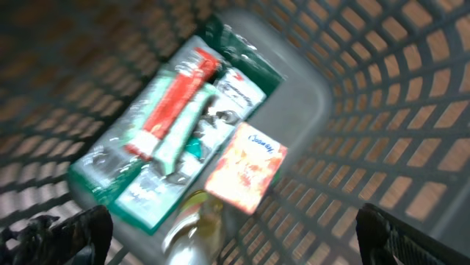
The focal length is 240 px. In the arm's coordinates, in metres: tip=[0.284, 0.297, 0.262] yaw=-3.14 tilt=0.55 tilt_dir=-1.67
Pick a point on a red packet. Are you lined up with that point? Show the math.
Red packet: at (239, 180)
Where the gripper would land: (225, 181)
Gap right in the picture ≈ 0.013 m
Gap up in the picture ≈ 0.000 m
Picture right, in the arm's axes = (cos(yaw), sin(yaw)) = (cos(-3.14), sin(-3.14)) = (-1.000, -0.002)
Picture up, in the arm's axes = (-sin(yaw), cos(yaw)) = (0.002, -1.000)
Move = gap right × picture right + gap up × picture up = 0.013 × (-1.000, -0.002) + 0.000 × (0.002, -1.000) = (-0.013, 0.000) m
Goal = tip + move = (0.284, 0.297) + (-0.013, 0.000) = (0.271, 0.297) m
Length of the move = √((-0.013)² + 0.000²) = 0.013 m
Lined up (within 0.02 m)? 0.013 < 0.02, so yes
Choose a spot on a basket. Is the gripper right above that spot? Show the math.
Basket: at (366, 110)
Where the gripper would land: (225, 181)
Gap right in the picture ≈ 0.161 m
Gap up in the picture ≈ 0.076 m
Picture right, in the arm's axes = (cos(yaw), sin(yaw)) = (cos(-3.14), sin(-3.14)) = (-1.000, -0.002)
Picture up, in the arm's axes = (-sin(yaw), cos(yaw)) = (0.002, -1.000)
Move = gap right × picture right + gap up × picture up = 0.161 × (-1.000, -0.002) + 0.076 × (0.002, -1.000) = (-0.161, -0.076) m
Goal = tip + move = (0.284, 0.297) + (-0.161, -0.076) = (0.123, 0.221) m
Length of the move = √((-0.161)² + (-0.076)²) = 0.178 m
Lined up (within 0.02 m)? 0.178 ≥ 0.02, so no
